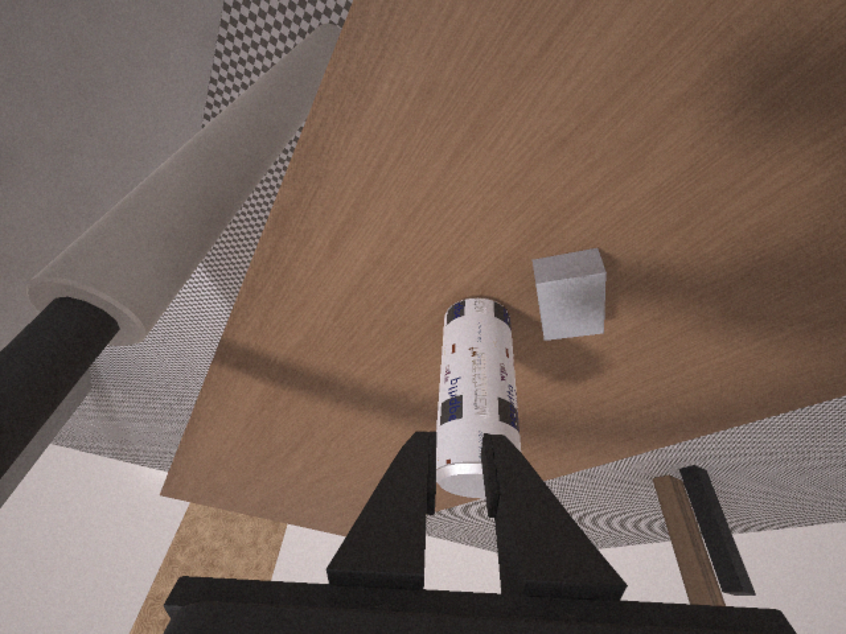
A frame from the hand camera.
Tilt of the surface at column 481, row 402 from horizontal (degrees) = 90 degrees
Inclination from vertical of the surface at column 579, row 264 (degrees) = 0 degrees
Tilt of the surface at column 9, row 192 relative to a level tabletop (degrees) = 90 degrees
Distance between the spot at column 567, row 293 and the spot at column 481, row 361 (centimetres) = 7.2 cm
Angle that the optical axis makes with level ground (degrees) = 41 degrees
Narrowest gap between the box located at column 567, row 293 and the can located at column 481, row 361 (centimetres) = 2.3 cm
